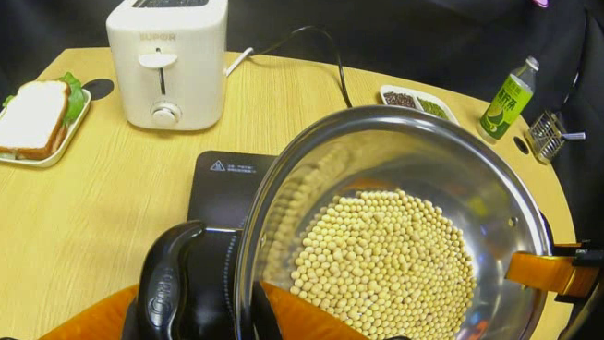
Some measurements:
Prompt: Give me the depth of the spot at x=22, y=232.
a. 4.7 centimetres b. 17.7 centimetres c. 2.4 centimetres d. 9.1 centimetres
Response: b

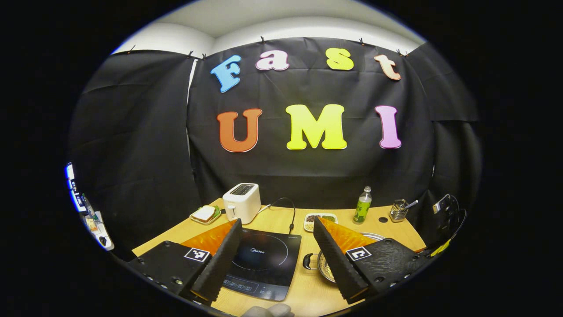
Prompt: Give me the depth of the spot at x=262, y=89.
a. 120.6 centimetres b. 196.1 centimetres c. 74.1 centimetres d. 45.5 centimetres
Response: c

